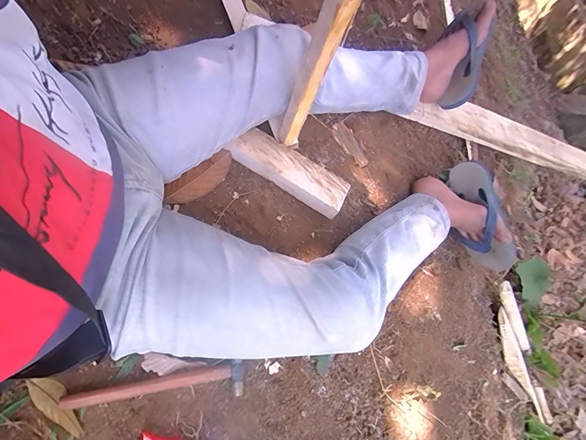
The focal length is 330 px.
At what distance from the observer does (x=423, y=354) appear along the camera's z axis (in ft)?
2.292

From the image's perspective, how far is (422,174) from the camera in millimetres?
791

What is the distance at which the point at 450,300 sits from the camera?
0.798 metres

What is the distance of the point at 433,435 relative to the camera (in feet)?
2.302

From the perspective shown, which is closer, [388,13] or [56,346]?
[56,346]

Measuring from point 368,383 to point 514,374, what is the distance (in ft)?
3.512

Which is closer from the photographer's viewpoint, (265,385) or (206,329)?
(206,329)

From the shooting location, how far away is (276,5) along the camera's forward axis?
77.2 cm

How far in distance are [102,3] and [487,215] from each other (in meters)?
0.880

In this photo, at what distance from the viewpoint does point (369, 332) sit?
45.1cm

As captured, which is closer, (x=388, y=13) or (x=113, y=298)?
(x=113, y=298)

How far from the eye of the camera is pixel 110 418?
43.8 centimetres

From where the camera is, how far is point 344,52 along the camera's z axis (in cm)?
59.4

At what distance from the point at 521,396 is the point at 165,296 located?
159.2cm

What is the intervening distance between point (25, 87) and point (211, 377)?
42.0 centimetres

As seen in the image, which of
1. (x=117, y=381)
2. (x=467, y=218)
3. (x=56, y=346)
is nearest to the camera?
(x=56, y=346)

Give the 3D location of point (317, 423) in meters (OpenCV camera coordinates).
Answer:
(0.039, 0.333, 0.549)

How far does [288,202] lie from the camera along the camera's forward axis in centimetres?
60.9

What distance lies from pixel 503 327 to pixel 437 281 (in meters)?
0.661

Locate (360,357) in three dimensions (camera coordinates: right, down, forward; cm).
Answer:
(11.9, 24.4, 60.2)

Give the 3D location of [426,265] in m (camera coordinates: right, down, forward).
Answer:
(0.290, 0.100, 0.757)

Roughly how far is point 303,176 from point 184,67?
0.260 metres

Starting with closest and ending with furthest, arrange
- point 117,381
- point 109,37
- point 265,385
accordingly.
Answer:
point 117,381, point 265,385, point 109,37
